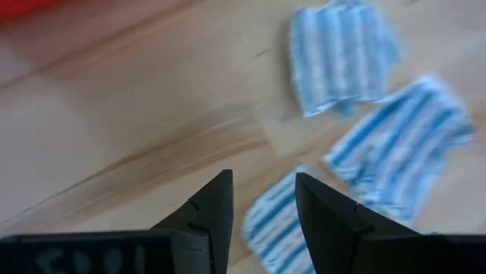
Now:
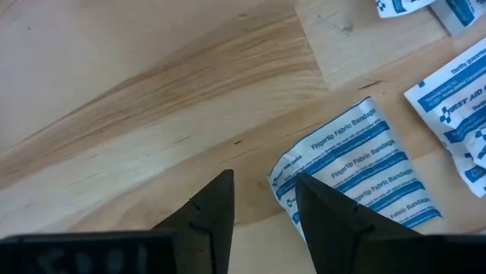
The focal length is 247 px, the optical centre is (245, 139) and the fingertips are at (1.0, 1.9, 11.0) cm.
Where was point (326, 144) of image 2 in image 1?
[278, 196]
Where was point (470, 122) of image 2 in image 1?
[359, 172]
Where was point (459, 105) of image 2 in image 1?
[352, 162]
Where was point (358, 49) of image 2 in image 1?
[292, 132]
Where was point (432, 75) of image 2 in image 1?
[335, 145]
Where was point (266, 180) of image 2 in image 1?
[239, 231]
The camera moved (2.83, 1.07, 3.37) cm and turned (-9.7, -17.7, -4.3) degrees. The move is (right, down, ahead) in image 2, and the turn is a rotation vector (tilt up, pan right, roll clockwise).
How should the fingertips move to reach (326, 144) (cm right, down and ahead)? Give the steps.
Same point in image 1: (278, 196)
Lens distortion: small
Corrected for the turn = (278, 196) rotated by (9.7, 17.7, 4.3) degrees = (357, 162)
Disparity in x = 357 − 326 = 31 px
Pixels from centre = 357 − 245 = 112 px
Depth = (focal length × move right − pixels from centre × move ahead) ÷ disparity = (247 × 2.83 − 112 × 3.37) ÷ 31 = (699.01 − 377.44) ÷ 31 = 321.57 ÷ 31 = 10.4 cm
Right of the camera = (x − centre x) × depth ÷ focal length = (326 − 245) × 10.4 ÷ 247 = 3.4 cm
Down from the camera = (y − centre y) × depth ÷ focal length = (144 − 139) × 10.4 ÷ 247 = 0.2 cm
From the fingertips = (right, down, depth) − fingertips = (3.4, 0.2, 10.4) − (1.0, 1.9, 11.0) = (2.4, -1.7, -0.6) cm
Would the fingertips close on that exact spot? maybe
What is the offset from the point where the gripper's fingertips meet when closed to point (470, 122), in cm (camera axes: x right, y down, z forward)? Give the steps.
Same point in image 1: (359, 172)
Lens distortion: small
Corrected for the turn = (359, 172) rotated by (9.7, 17.7, 4.3) degrees = (467, 146)
Disparity in y = 146 − 122 = 24 px
Pixels from centre = 146 − 139 = 7 px
Depth = (focal length × move down − pixels from centre × move ahead) ÷ disparity = (247 × 1.07 − 7 × 3.37) ÷ 24 = (264.29 − 23.59) ÷ 24 = 240.7 ÷ 24 = 10.0 cm
Right of the camera ≈ 9.3 cm
Down from the camera ≈ -0.7 cm
From the fingertips = (right, down, depth) − fingertips = (9.3, -0.7, 10.0) − (1.0, 1.9, 11.0) = (8.3, -2.6, -1.0) cm
Would the fingertips close on that exact spot? no
